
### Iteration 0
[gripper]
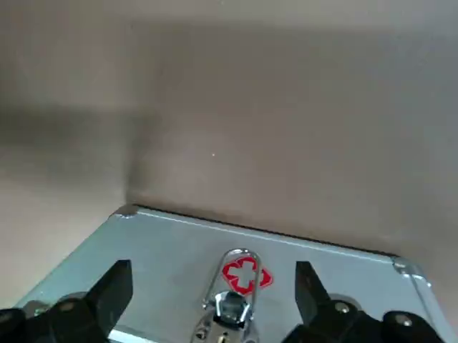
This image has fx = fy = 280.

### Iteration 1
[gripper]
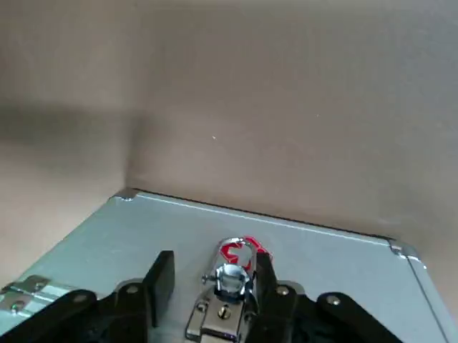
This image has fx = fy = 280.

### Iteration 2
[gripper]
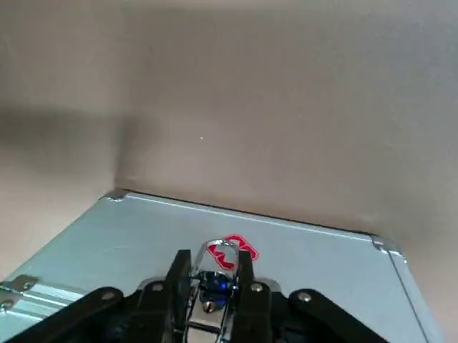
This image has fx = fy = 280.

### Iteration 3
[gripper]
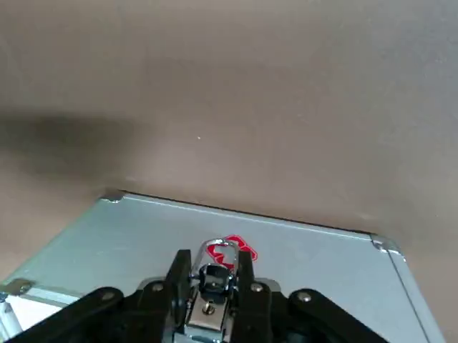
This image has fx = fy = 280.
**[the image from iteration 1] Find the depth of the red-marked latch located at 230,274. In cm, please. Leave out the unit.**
15.4

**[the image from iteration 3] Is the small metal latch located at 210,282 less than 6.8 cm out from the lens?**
nope

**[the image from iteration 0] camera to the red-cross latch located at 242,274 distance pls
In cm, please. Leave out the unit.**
18.3

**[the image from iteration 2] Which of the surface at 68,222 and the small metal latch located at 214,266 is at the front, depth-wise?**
small metal latch located at 214,266

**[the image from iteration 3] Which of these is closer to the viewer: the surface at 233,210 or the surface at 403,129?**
surface at 403,129

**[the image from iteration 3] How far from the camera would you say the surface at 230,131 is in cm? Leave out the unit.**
21.0

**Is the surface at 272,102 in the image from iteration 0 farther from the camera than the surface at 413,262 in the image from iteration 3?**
nope

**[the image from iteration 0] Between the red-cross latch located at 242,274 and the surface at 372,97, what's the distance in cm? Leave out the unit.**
13.9

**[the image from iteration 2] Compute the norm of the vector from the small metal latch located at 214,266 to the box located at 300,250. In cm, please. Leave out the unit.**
6.5

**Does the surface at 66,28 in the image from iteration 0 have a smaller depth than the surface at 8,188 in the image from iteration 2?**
yep

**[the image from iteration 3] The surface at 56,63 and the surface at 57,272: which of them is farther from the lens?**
surface at 56,63

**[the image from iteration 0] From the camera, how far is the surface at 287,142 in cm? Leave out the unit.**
19.4

